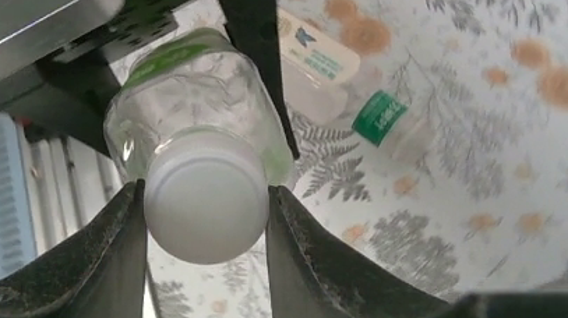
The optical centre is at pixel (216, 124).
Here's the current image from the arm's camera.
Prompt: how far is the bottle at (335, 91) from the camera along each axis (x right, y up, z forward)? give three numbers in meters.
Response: (0.096, 0.027, 0.440)

